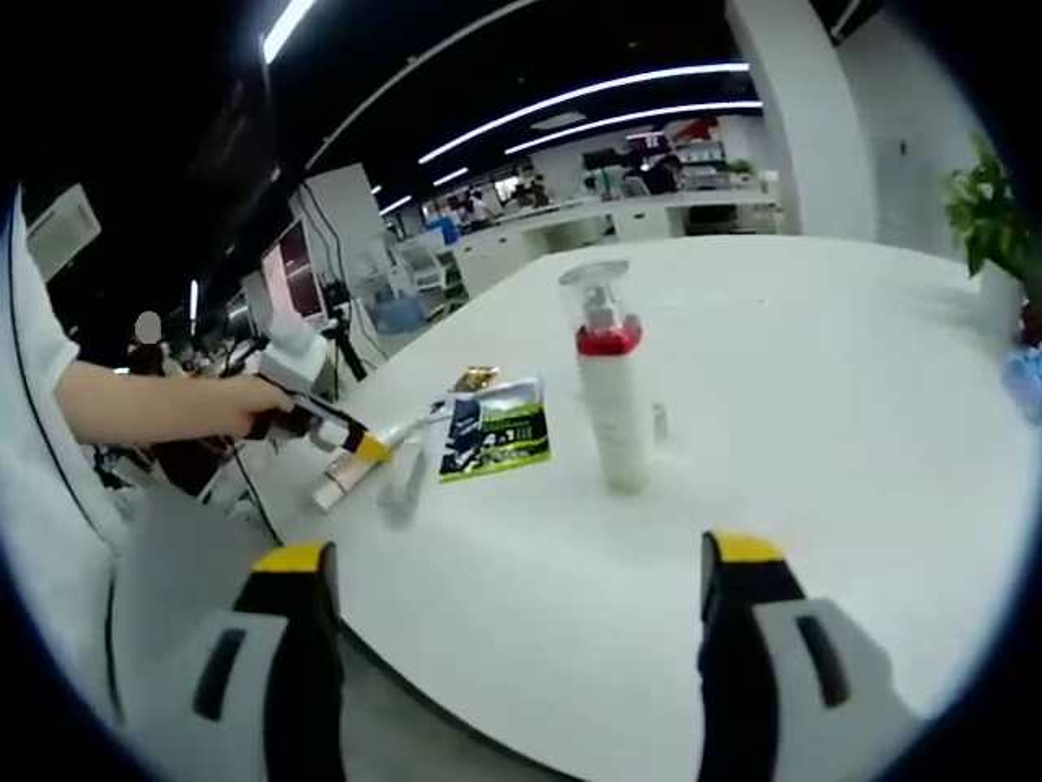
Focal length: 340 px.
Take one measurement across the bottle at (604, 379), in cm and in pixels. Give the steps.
Actual size ≈ 3.8 cm
Endpoints: (581, 384), (639, 372)
Size in pixels = √((639 − 581)² + (384 − 372)²) = 59 px
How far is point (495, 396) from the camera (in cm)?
42.9
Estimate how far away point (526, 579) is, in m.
0.210
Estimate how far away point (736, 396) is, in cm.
28.8
